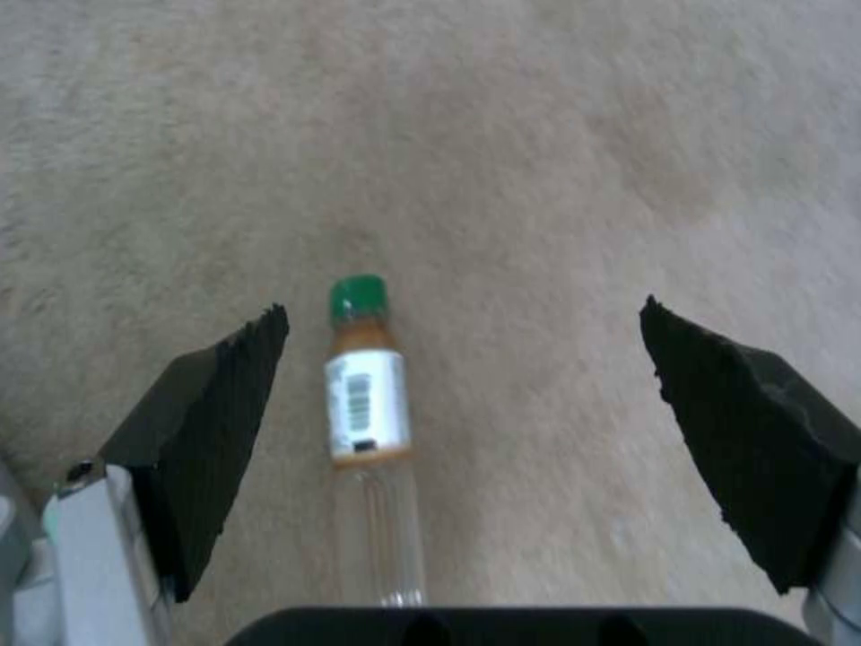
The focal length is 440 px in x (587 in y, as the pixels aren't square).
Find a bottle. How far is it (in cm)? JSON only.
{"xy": [381, 566], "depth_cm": 25.7}
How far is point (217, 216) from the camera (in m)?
0.32
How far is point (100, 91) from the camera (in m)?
0.32
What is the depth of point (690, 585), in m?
0.33
